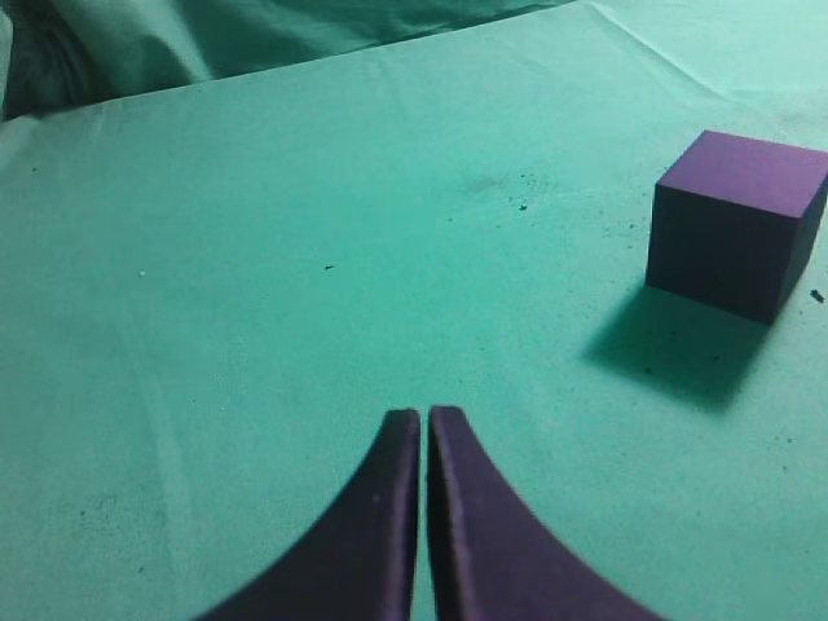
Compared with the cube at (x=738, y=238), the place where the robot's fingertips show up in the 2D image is lower.
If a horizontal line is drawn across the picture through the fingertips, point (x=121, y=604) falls below it.
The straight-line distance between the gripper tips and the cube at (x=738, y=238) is 0.225 m.
